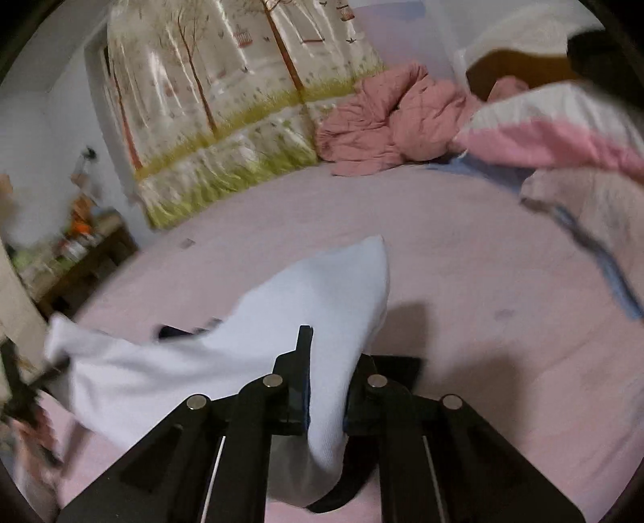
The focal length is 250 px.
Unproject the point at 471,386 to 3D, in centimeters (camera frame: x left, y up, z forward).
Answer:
(-12.7, -9.8, 16.2)

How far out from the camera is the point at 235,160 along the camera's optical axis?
1196 millimetres

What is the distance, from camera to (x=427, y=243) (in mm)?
355

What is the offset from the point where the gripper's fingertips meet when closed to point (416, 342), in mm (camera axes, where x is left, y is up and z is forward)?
(-94, -36, 96)

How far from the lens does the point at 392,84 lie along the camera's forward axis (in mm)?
658

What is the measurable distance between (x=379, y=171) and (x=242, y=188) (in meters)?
0.828

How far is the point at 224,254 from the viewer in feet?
1.999

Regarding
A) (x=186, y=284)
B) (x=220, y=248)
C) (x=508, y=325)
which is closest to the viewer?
(x=508, y=325)

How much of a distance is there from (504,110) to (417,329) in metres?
0.420

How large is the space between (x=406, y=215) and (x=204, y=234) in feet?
2.345

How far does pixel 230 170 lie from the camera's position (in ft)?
4.027

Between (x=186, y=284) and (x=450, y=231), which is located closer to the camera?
(x=450, y=231)

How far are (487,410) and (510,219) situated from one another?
1.072 ft

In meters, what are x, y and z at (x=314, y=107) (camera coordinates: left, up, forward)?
(0.029, 0.795, 1.029)

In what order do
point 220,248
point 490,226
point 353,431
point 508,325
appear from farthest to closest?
point 220,248 → point 490,226 → point 508,325 → point 353,431

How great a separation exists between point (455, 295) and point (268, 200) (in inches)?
30.82

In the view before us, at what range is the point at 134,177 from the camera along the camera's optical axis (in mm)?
1122

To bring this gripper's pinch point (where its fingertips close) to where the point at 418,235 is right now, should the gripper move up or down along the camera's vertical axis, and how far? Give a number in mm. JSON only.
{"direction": "up", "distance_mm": 93}

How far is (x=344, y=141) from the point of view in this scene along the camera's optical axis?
0.896 metres

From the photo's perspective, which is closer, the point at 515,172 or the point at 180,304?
the point at 515,172

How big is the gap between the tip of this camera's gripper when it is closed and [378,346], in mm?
133

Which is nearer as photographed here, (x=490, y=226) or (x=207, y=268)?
(x=490, y=226)

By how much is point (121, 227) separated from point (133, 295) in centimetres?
125.6

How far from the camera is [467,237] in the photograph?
0.329 meters

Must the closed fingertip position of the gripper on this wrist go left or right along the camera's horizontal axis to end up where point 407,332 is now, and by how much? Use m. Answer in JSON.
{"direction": "right", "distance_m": 0.088}

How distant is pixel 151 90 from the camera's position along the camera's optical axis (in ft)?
2.883

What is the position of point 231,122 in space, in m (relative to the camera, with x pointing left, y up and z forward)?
(0.463, 0.762, 1.069)
